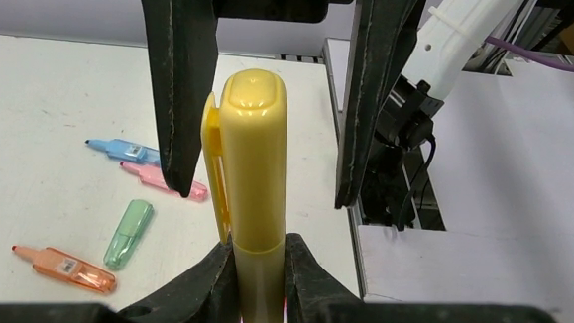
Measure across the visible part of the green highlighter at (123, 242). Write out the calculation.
True span ≈ 8.4 cm
Edges: (111, 269), (144, 201)
Apparent span = √((144 - 111)² + (269 - 201)²) = 76 px
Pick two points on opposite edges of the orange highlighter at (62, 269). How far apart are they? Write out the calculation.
True span ≈ 2.6 cm
Edges: (59, 279), (68, 254)
Apparent span = √((68 - 59)² + (279 - 254)²) = 27 px
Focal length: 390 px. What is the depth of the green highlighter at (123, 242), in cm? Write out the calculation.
Depth = focal length × true span / apparent span = 390 × 8.4 / 76 = 43.1 cm
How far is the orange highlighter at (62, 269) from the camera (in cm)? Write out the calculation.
Depth = focal length × true span / apparent span = 390 × 2.6 / 27 = 37.6 cm
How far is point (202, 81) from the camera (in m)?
0.113
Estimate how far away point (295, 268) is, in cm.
10.5
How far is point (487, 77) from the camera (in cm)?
72.3
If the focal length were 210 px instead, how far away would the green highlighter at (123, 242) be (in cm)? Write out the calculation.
Depth = focal length × true span / apparent span = 210 × 8.4 / 76 = 23.2 cm
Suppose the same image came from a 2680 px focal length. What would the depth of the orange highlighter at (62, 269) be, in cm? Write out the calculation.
Depth = focal length × true span / apparent span = 2680 × 2.6 / 27 = 258.1 cm
